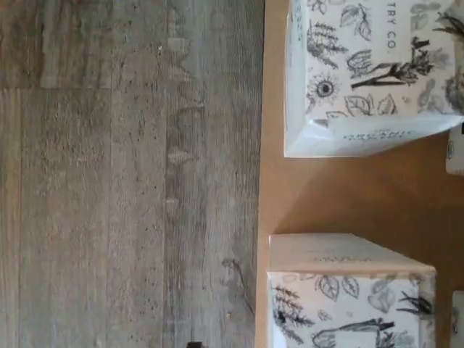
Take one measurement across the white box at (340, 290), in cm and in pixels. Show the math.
Physical span ~ 6.2 cm
Opposite edges: (268, 290), (434, 290)
Apparent span = 434 - 268 = 166 px
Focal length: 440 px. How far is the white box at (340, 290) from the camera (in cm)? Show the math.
Depth = focal length * physical span / apparent span = 440 * 6.2 / 166 = 16.4 cm
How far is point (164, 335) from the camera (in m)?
0.426
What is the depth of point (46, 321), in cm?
43.0
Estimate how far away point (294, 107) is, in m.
0.231
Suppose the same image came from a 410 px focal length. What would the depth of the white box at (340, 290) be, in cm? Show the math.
Depth = focal length * physical span / apparent span = 410 * 6.2 / 166 = 15.3 cm
